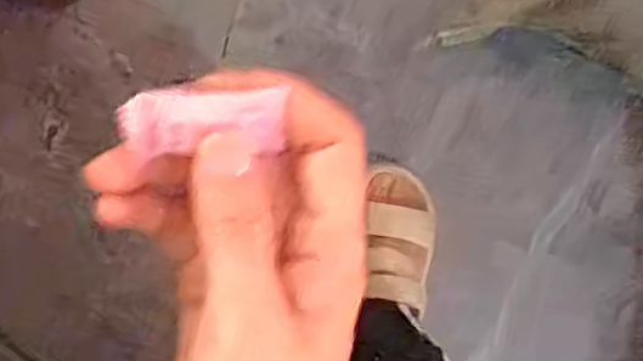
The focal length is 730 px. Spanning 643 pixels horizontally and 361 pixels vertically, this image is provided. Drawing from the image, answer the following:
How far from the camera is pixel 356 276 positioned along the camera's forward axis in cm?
22.2

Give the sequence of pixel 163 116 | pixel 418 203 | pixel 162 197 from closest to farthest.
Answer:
1. pixel 163 116
2. pixel 162 197
3. pixel 418 203

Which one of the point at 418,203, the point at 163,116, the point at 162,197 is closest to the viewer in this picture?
the point at 163,116

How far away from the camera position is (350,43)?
32.61 inches

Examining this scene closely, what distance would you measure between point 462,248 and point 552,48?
0.857ft

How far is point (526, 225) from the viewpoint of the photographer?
860 mm

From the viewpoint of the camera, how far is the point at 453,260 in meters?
0.92

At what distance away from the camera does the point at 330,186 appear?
0.22 m

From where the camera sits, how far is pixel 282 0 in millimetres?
843

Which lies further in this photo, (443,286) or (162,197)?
(443,286)

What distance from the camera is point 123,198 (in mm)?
211

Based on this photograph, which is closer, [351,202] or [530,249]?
[351,202]

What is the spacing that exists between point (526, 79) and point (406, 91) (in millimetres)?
142

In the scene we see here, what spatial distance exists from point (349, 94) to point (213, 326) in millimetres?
656

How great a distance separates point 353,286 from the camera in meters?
0.22

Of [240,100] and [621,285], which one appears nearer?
[240,100]

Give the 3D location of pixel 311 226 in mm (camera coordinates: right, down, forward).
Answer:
(-3, 14, 217)

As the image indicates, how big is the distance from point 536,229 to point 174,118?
2.371ft

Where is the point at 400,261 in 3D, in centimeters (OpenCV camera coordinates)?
(9.0, 9.3, 83.2)

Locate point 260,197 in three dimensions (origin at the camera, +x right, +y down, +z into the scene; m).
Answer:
(-0.017, 0.005, 0.208)

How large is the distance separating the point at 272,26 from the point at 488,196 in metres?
0.33

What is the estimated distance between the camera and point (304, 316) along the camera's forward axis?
210mm
